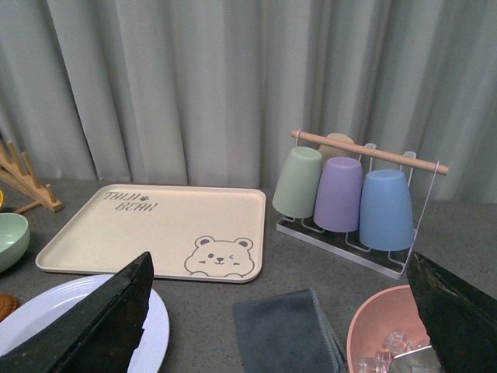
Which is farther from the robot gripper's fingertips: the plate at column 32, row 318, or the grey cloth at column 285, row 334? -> the plate
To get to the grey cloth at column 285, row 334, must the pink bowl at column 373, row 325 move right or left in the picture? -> left
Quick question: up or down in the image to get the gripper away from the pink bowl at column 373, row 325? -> up
